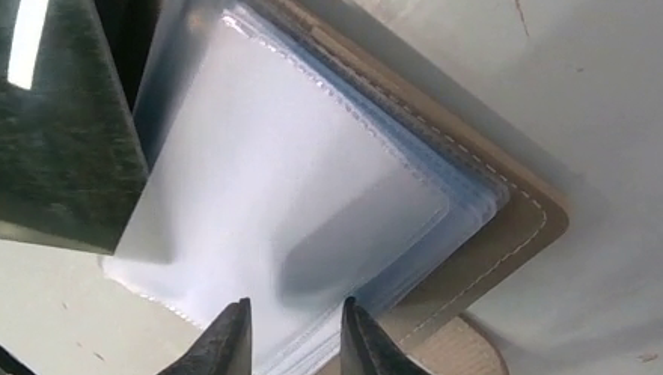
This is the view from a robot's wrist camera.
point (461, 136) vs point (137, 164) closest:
point (461, 136)
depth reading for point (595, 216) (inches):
4.8
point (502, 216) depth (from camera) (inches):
4.9
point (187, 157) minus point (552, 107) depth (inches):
0.9
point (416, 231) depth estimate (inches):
5.0
